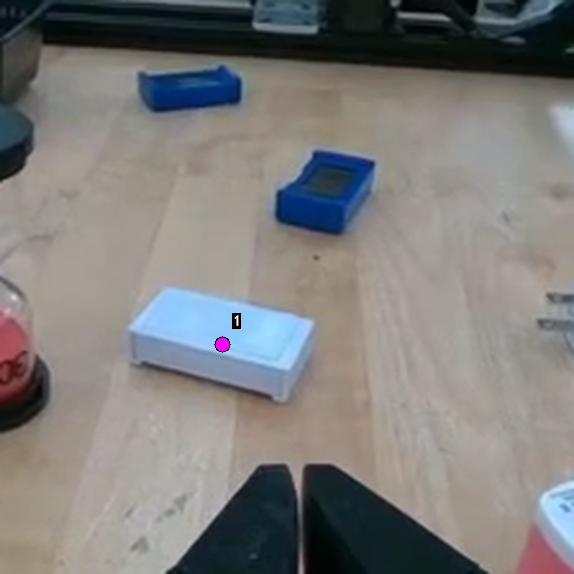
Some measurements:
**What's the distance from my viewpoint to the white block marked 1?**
about 29.4 centimeters

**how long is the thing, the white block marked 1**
about 6.5 centimeters

